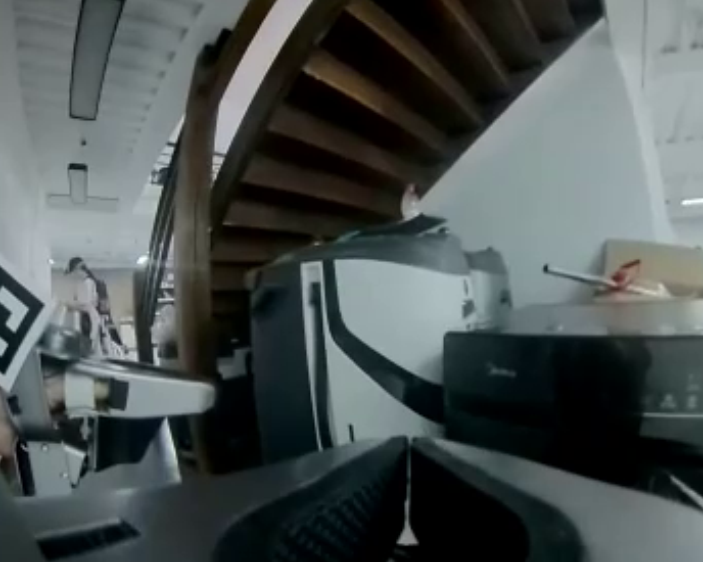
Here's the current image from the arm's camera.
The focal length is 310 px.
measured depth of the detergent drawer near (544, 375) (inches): 13.2
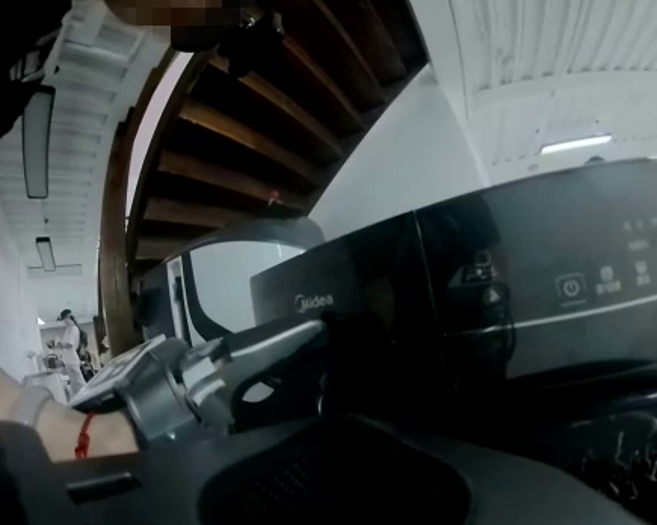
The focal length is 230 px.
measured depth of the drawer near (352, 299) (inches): 6.8
